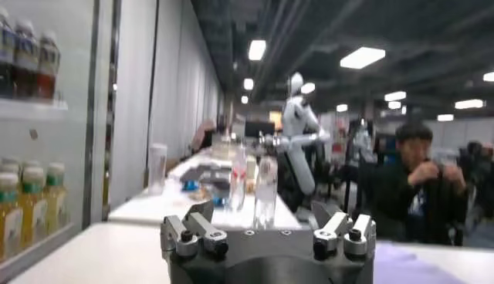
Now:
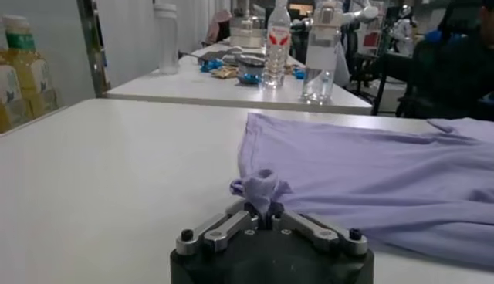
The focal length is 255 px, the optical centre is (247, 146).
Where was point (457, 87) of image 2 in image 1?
[392, 201]
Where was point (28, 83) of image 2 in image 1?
[52, 210]
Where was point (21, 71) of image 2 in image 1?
[50, 202]
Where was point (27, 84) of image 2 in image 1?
[51, 211]
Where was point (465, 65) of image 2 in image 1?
[394, 183]
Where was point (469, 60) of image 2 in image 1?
[396, 180]
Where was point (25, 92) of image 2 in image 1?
[47, 217]
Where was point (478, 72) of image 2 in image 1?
[404, 189]
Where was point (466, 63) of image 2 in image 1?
[394, 182]
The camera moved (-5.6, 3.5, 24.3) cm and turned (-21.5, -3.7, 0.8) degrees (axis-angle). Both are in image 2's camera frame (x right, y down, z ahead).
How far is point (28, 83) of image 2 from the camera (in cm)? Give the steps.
Same point in image 1: (52, 210)
Lens distortion: small
Without the rotation = (52, 210) rotated by (21.5, 3.7, -0.8) degrees = (81, 115)
Parallax in x = 81 − 28 = 53 px
Pixels from centre = 81 − 247 = -166 px
Depth = (focal length × move right − pixels from centre × move ahead) ÷ parallax = (255 × (-5.6) − (-166) × 24.3) ÷ 53 = (-1428 − (-4033.8)) ÷ 53 = 2605.8 ÷ 53 = 49.2 cm
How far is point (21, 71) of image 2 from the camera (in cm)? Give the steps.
Same point in image 1: (50, 202)
Lens distortion: small
Without the rotation = (50, 202) rotated by (21.5, 3.7, -0.8) degrees = (77, 107)
Parallax in x = 77 − 21 = 56 px
Pixels from centre = 77 − 247 = -170 px
Depth = (focal length × move right − pixels from centre × move ahead) ÷ parallax = (255 × (-5.6) − (-170) × 24.3) ÷ 56 = (-1428 − (-4131)) ÷ 56 = 2703 ÷ 56 = 48.3 cm
